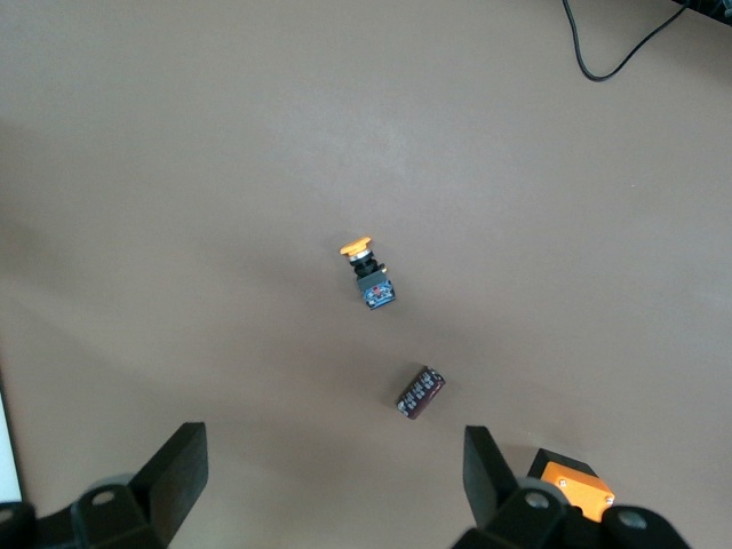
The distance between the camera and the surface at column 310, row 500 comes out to 579 mm.
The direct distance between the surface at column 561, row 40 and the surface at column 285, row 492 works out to 646 mm.
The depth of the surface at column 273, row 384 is 558 mm.
